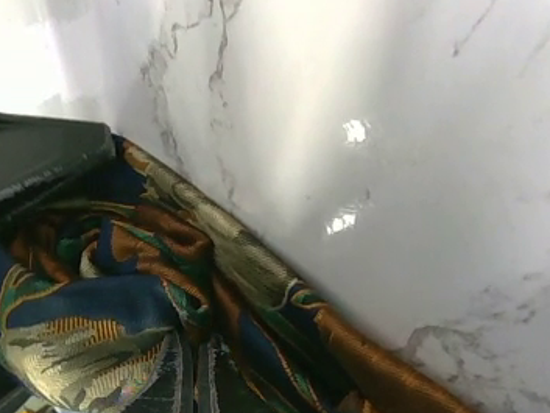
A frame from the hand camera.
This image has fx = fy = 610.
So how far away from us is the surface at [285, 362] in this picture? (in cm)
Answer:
12.8 cm
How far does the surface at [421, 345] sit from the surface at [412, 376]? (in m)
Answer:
0.006 m
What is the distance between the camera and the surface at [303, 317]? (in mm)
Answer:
121 mm
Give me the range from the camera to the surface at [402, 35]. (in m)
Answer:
0.078 m
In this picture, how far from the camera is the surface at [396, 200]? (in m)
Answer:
0.092 m
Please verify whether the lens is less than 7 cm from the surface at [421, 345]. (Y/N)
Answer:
N
